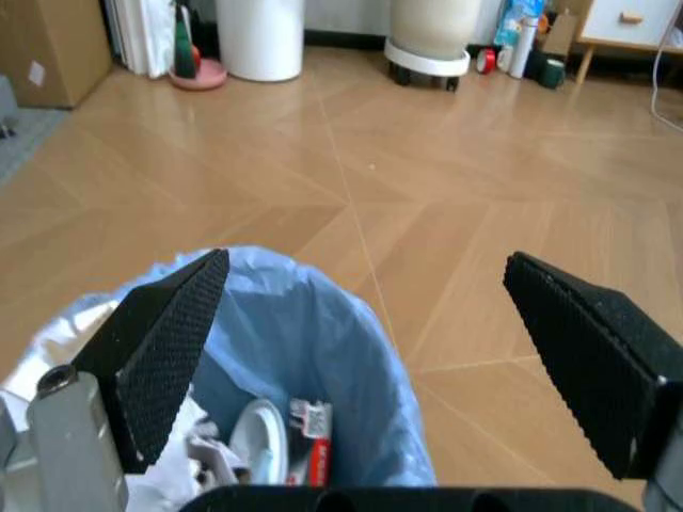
camera-to-spot at pixel (31,198) distance - 76 centimetres
sensor-to-blue bag seen at (342,352) distance - 31 centimetres
the red-white wrapper seen at (313,452) distance from viewpoint - 32 centimetres
